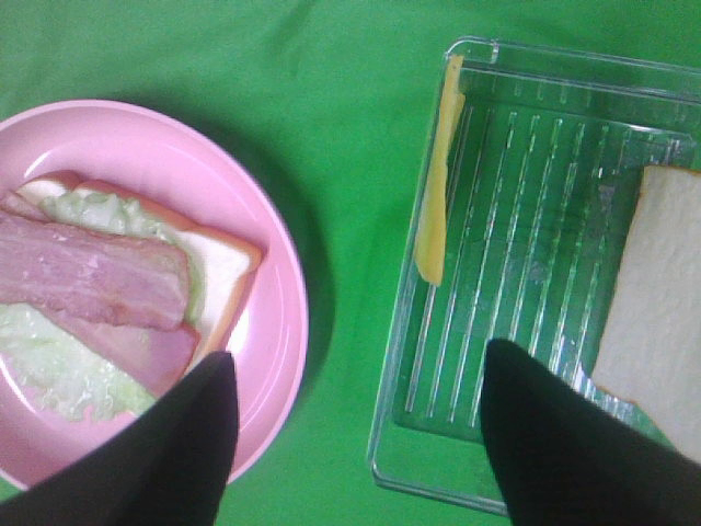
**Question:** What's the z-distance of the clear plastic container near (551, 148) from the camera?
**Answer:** 27.3cm

